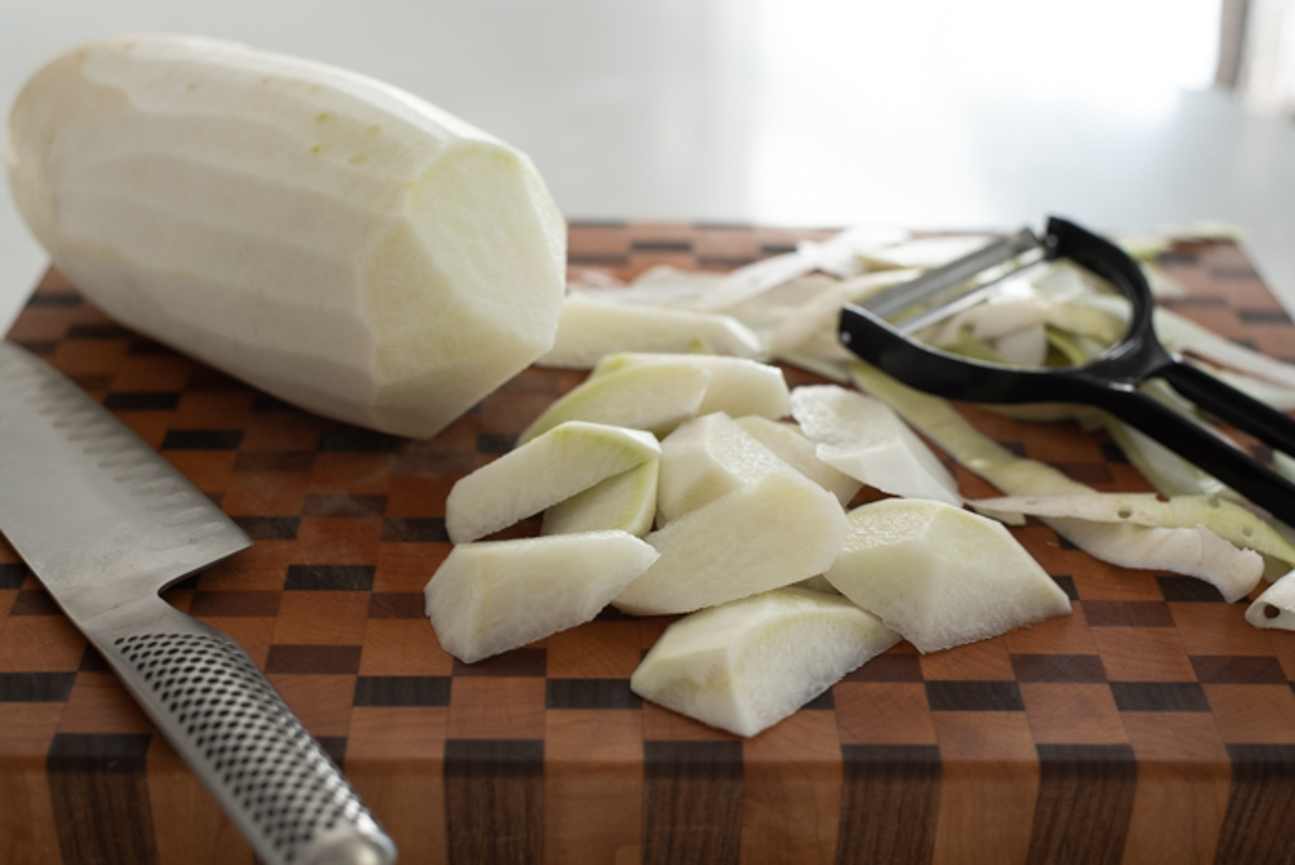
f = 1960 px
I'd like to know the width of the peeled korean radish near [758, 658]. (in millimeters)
That'd be about 30 mm.
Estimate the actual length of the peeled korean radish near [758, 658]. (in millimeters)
It measures roughly 62 mm.
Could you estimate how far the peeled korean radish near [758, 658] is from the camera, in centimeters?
It's 45.2 cm away.
